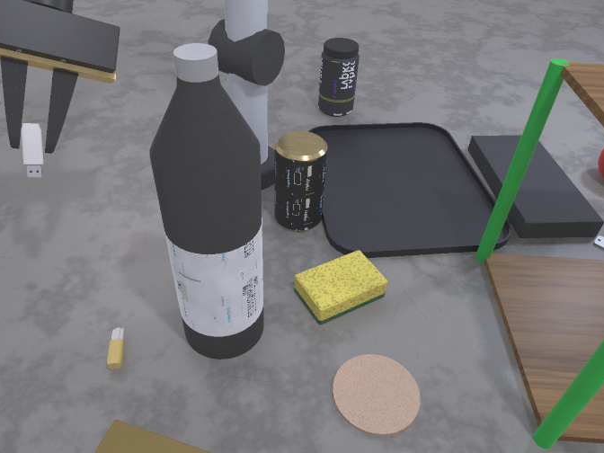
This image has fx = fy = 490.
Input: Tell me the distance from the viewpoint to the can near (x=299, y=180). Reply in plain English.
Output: 60.7 cm from the camera.
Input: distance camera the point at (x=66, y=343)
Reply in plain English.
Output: It's roughly 52.0 cm from the lens.
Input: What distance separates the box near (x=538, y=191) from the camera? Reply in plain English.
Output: Roughly 71.0 cm.
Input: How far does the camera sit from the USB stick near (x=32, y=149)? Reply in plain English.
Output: That's 43.7 cm.
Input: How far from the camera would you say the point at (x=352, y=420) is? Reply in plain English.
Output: 46.5 cm from the camera.
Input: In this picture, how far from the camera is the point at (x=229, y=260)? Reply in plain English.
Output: Approximately 42.1 cm.
